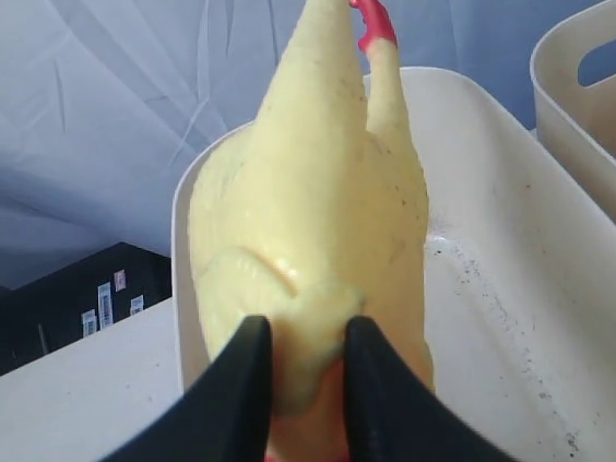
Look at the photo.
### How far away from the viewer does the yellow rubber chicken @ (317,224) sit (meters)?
0.113 meters.

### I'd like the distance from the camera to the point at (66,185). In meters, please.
0.543 meters.

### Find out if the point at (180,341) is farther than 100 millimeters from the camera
Yes.

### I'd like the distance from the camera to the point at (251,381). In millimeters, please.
84 millimeters.

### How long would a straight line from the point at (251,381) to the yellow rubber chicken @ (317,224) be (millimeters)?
39 millimeters.

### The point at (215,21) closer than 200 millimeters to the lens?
No.

